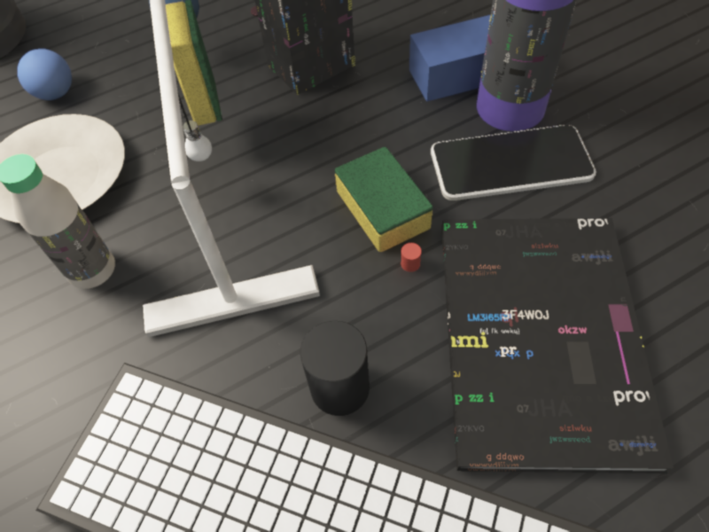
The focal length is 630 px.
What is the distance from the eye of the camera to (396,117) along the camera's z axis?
0.706 m

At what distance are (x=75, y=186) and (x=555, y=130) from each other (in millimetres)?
517

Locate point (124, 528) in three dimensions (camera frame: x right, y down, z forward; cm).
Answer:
(-17.1, 19.5, 46.6)

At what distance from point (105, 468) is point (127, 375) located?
0.253ft

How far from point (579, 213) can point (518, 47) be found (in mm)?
172

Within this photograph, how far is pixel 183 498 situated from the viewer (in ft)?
1.570

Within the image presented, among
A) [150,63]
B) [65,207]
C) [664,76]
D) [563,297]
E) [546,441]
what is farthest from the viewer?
[150,63]

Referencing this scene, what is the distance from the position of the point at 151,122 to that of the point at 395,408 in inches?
17.18

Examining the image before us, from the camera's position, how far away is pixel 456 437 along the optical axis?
19.49 inches

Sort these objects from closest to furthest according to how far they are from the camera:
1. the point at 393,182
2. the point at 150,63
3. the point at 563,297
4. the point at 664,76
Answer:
the point at 563,297
the point at 393,182
the point at 664,76
the point at 150,63

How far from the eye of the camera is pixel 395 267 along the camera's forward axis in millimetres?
599

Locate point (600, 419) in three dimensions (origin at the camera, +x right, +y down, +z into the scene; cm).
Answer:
(19.5, 12.2, 49.6)

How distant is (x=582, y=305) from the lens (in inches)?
21.72

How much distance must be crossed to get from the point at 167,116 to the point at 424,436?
32.1 centimetres

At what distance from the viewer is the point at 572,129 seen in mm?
672

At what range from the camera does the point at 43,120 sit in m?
0.701

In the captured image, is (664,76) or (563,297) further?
(664,76)

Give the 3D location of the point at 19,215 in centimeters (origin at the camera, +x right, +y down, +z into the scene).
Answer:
(-27.4, -4.2, 51.2)

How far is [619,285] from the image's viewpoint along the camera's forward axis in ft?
1.840

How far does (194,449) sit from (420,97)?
0.456m

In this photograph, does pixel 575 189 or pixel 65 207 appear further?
pixel 575 189

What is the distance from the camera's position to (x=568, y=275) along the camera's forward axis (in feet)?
1.866

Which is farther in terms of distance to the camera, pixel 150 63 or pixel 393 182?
pixel 150 63
